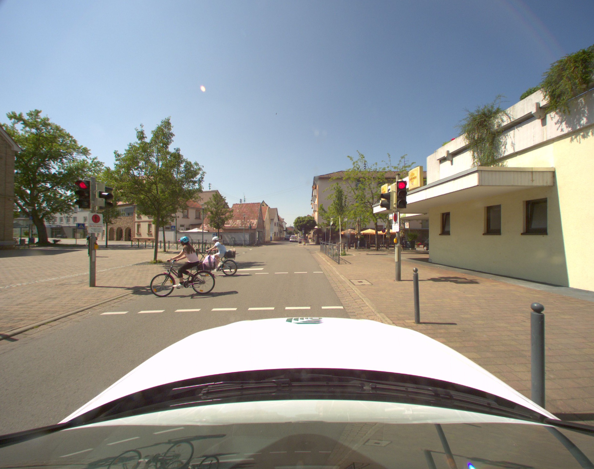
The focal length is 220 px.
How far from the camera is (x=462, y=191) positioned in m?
6.91

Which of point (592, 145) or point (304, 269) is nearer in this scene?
point (592, 145)

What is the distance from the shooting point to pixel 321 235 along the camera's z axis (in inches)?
1607

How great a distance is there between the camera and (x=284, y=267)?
33.6 ft

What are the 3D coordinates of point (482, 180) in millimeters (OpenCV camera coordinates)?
(4806, -1383, 5882)

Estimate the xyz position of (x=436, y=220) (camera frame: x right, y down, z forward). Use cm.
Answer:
(646, -59, 1059)

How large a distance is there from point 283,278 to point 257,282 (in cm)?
93

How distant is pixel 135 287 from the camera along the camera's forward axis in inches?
264

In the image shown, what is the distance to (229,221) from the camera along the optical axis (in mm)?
40478

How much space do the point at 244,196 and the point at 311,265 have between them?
35337 mm

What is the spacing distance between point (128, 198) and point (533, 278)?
1703 cm

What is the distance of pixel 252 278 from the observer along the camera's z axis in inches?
304

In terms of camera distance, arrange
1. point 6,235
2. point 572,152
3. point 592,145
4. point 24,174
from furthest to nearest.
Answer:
point 24,174
point 6,235
point 572,152
point 592,145

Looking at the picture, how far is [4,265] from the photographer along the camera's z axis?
10871mm

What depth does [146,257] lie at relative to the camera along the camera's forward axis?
16027mm

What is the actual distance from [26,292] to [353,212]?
2004 centimetres

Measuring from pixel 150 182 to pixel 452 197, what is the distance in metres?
14.0

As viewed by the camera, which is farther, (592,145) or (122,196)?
(122,196)

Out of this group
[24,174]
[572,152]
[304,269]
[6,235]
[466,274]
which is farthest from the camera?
[24,174]

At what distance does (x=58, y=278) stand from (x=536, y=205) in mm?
15926

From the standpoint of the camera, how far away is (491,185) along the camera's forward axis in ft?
19.3

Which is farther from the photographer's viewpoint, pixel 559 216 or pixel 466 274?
pixel 466 274

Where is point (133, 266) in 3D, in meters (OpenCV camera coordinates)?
(-8.47, 1.65, 11.23)
